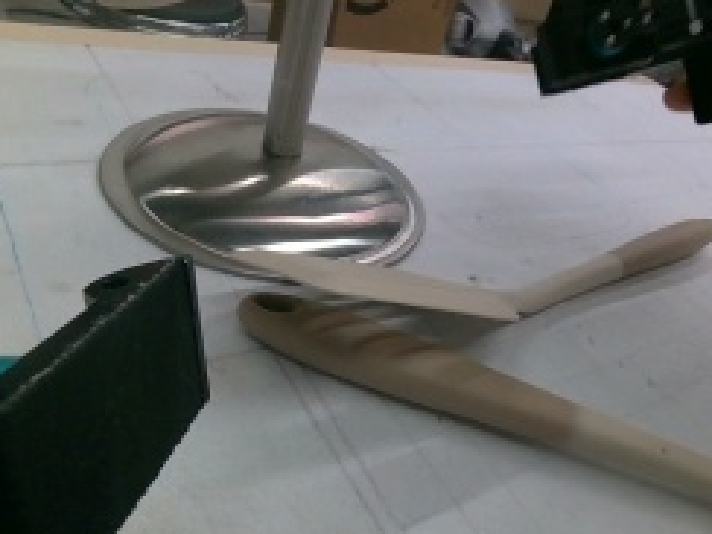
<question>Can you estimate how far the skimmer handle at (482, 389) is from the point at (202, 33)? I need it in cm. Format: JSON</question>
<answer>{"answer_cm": 104.9}</answer>
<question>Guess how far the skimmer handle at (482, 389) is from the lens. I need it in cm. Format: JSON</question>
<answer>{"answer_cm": 21.0}</answer>
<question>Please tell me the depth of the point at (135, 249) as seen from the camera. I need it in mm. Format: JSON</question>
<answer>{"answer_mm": 253}</answer>
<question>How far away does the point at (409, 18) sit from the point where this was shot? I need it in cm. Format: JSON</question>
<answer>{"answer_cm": 193.8}</answer>
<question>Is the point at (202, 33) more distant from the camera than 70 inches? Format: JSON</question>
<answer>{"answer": false}</answer>
